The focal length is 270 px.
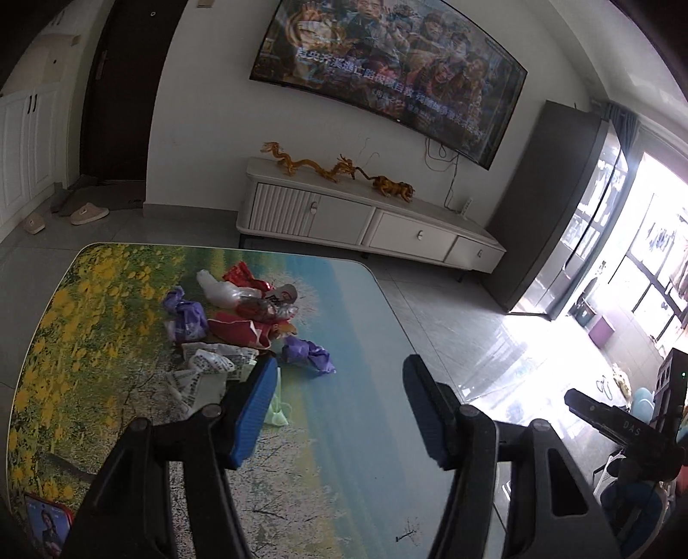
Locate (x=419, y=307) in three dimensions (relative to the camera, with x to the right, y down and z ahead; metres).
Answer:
(0.433, 0.096, 1.392)

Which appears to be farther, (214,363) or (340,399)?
(340,399)

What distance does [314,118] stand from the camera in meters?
1.11

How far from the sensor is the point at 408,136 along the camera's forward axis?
4.292ft

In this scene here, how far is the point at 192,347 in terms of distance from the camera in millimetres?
244

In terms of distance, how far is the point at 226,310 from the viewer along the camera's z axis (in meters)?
0.32

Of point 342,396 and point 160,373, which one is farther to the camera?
point 342,396

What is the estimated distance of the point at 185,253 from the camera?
0.39m

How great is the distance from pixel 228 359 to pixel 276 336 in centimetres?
7.5

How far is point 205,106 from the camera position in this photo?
0.92 metres

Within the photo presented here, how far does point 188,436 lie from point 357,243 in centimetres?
135.2

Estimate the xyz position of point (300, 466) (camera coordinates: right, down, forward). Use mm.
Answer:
(-39, 173, 215)

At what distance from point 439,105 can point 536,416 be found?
1.77 m

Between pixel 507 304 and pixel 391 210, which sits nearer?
pixel 391 210

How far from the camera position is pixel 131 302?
0.924ft

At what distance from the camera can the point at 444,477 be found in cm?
23.7

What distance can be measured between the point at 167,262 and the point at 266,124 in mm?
1044

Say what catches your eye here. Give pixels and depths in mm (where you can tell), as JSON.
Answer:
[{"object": "pale green bag", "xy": [275, 409]}, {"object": "purple wad", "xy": [308, 355], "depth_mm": 296}, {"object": "crumpled purple bag", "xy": [187, 320], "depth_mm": 258}, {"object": "red wrapper", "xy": [241, 329], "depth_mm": 276}, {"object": "printed table", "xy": [353, 430], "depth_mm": 265}]
